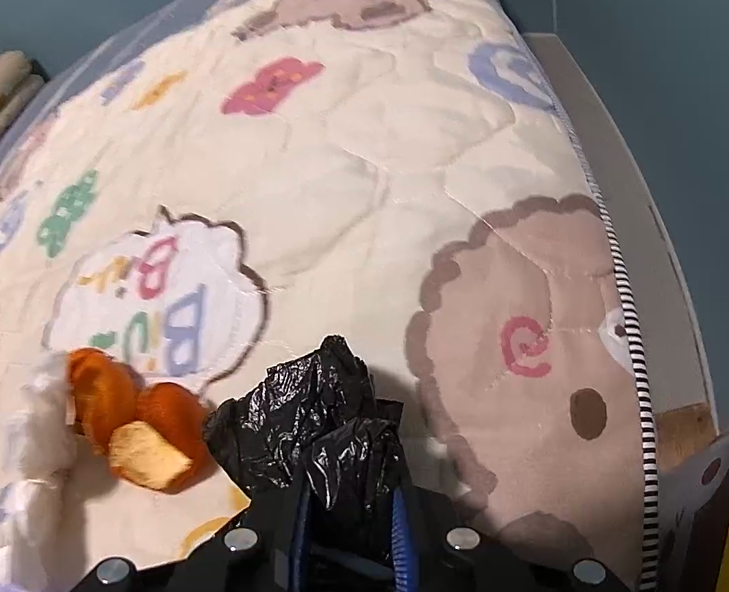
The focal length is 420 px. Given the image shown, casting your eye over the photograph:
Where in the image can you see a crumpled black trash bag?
(322, 428)

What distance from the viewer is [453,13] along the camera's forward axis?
1.022 ft

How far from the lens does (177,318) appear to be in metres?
0.208

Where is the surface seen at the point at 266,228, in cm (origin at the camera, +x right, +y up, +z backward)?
(-5.1, 3.6, -21.7)

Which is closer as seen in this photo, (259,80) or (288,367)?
(288,367)

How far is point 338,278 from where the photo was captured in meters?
0.185

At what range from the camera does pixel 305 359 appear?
0.133 metres

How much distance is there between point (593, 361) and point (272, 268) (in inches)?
5.81

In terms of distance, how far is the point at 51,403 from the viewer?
156 millimetres

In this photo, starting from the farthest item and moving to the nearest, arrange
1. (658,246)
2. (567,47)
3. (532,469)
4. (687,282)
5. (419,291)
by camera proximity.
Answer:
(567,47) → (658,246) → (687,282) → (419,291) → (532,469)

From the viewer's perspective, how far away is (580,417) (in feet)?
0.419

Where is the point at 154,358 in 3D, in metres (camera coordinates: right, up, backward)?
(-0.110, -0.031, -0.201)

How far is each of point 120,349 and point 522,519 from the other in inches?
8.65

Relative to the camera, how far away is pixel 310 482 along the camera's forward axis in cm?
10.0

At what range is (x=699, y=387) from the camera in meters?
0.560

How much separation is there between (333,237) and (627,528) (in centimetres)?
17.3

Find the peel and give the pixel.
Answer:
(142, 430)

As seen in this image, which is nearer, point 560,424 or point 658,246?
point 560,424

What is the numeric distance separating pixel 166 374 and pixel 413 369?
0.125 m
